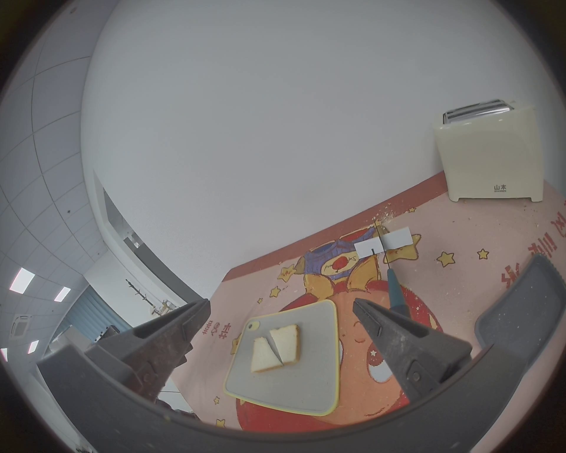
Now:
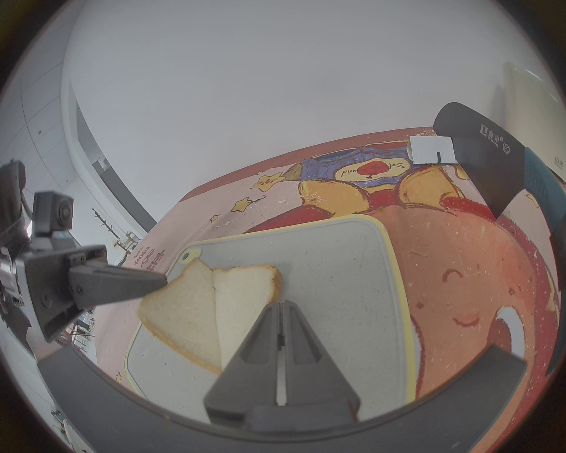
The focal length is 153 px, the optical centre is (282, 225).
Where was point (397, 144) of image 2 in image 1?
[358, 233]
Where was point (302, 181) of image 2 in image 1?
[305, 275]
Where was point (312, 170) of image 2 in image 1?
[310, 264]
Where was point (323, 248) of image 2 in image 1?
[313, 317]
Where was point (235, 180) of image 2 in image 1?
[265, 268]
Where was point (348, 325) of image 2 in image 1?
[319, 344]
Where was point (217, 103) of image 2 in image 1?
[240, 216]
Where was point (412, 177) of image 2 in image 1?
[357, 269]
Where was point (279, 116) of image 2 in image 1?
[283, 221]
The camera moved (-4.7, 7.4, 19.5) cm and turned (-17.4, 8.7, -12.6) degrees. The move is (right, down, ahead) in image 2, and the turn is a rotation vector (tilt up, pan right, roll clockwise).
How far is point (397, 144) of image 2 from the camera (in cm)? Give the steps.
In image 1: (358, 233)
Lens distortion: too large to triangulate
Estimated depth ≈ 19.6 cm
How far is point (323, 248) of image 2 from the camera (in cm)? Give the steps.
In image 1: (313, 317)
Lens distortion: too large to triangulate
Estimated depth ≈ 11.5 cm
